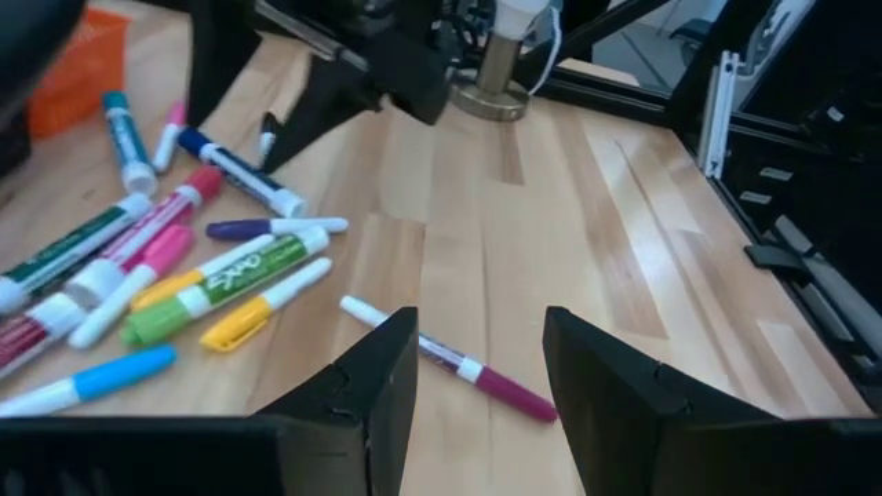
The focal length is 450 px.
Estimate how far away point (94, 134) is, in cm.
32.7
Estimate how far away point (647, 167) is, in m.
0.50
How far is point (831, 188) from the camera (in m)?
0.64
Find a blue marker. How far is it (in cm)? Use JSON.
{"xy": [130, 369], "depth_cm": 20.2}
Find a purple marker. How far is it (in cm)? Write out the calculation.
Pixel: (234, 229)
Edges: (207, 233), (345, 221)
Apparent size = √((345 - 207)² + (233 - 221)²) = 139 px
Physical size ≈ 8.6 cm
Depth = focal length × physical size / apparent size = 450 × 8.6 / 139 = 27.8 cm
